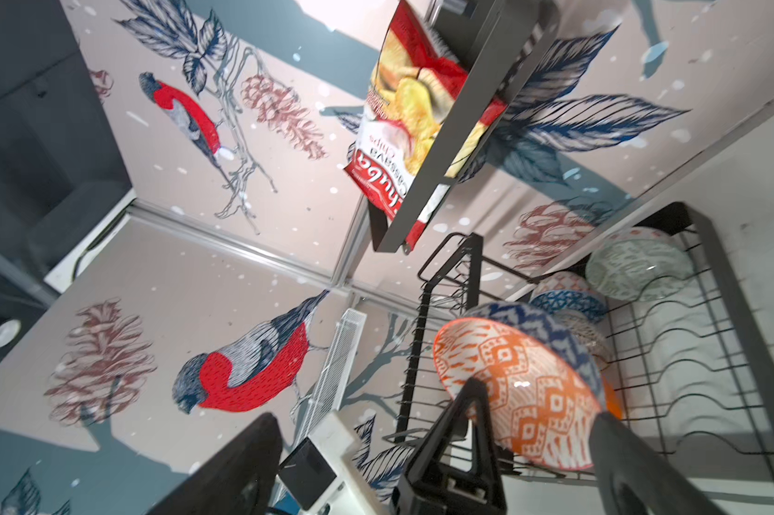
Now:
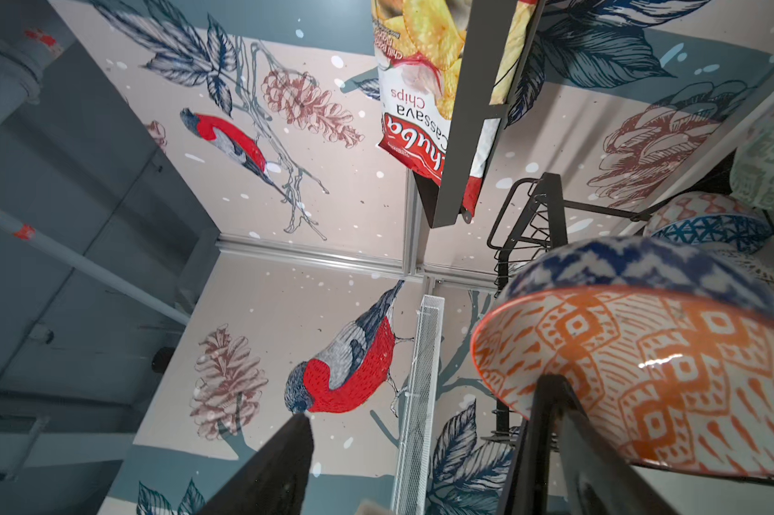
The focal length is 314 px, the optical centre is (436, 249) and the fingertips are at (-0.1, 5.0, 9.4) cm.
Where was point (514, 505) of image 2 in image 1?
[414, 464]
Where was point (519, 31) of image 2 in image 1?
[475, 138]
